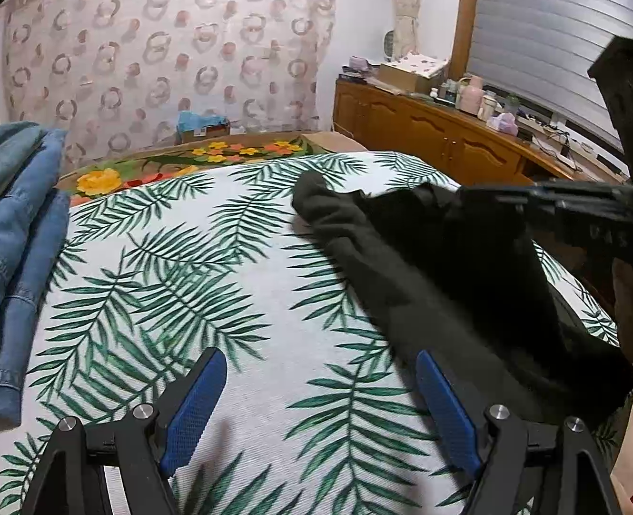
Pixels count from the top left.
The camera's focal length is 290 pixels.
How far from the camera would you say the point at <382, 248> is? [cm] -> Approx. 19.3 centimetres
How far from the camera would you say the point at <421, 421> is? [cm] -> Approx. 12.5 centimetres
How far from the camera would you say the point at <517, 91> is? [cm] -> Approx. 116.4 centimetres
How far from the camera would you say the point at <276, 353> is? [cm] -> Approx. 15.1 centimetres
How far from the camera would you say the point at <384, 502> is? [cm] -> Approx. 9.2 centimetres
How far from the camera would you say the point at <108, 129> is? [cm] -> Approx. 131.2 centimetres
Distance of the point at <379, 116> from the lens? [cm] -> Approx. 159.8 centimetres
